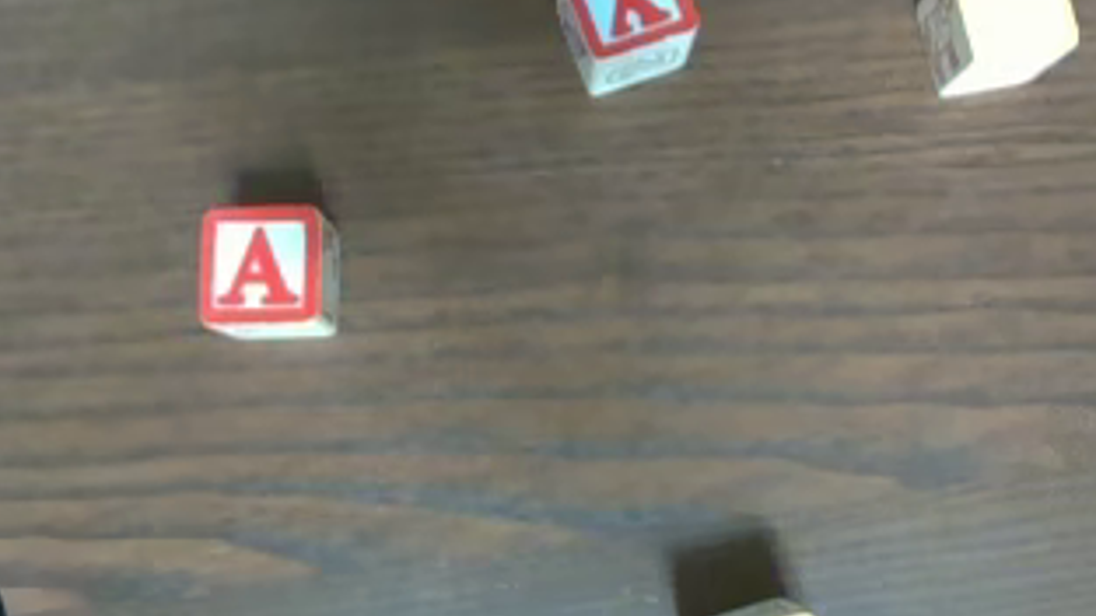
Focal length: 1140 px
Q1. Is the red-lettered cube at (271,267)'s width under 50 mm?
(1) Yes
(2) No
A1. (1) Yes

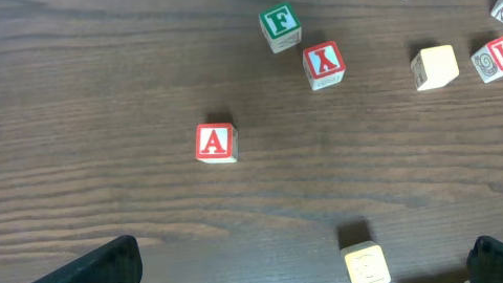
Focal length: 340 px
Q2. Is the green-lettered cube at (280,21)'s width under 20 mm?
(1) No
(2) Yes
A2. (1) No

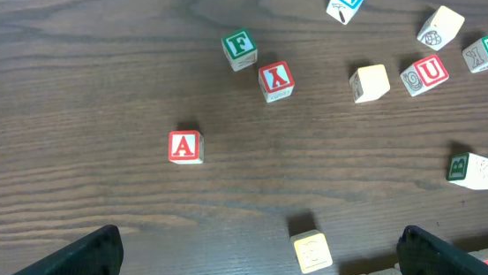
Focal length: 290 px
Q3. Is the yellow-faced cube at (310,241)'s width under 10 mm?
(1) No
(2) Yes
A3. (1) No

